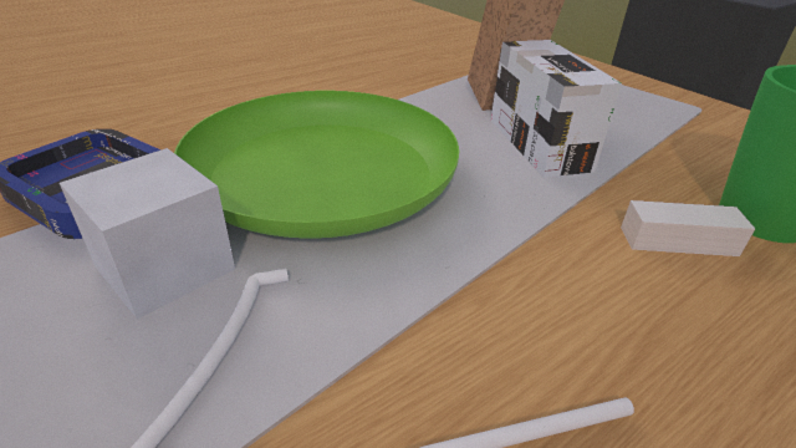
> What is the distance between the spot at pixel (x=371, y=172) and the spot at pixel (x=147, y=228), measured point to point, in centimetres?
16
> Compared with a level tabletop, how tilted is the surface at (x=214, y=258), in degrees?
90
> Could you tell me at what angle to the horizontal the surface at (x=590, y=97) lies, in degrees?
90
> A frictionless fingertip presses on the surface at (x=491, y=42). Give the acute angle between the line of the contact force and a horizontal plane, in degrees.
0
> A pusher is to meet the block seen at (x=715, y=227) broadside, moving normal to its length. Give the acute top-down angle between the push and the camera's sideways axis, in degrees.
87
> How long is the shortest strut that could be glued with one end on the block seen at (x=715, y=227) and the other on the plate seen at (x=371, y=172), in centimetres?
11
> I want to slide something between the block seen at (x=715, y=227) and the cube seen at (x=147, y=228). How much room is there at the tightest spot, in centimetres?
23
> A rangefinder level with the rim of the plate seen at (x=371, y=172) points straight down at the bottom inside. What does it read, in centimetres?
2
